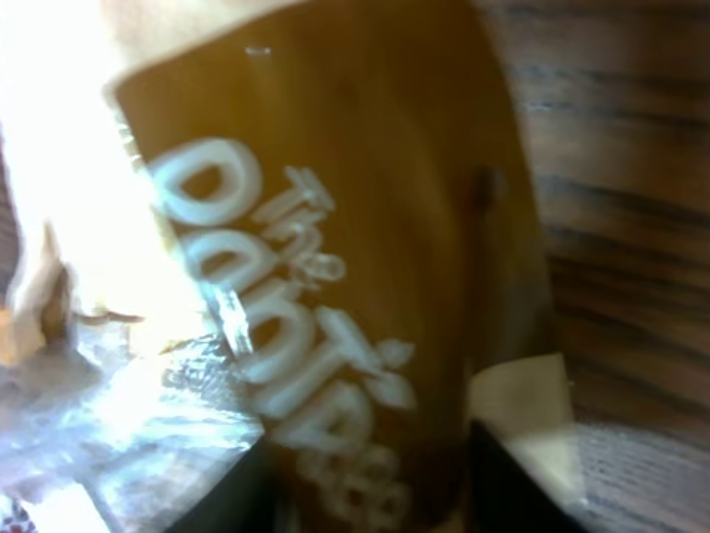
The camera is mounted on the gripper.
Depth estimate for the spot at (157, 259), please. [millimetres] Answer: 116 millimeters
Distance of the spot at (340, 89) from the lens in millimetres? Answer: 82 millimeters
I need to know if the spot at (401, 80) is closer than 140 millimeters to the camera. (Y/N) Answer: Y
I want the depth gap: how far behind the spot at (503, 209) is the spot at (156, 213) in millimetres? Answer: 32 millimeters
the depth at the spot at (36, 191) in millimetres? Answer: 132 millimeters
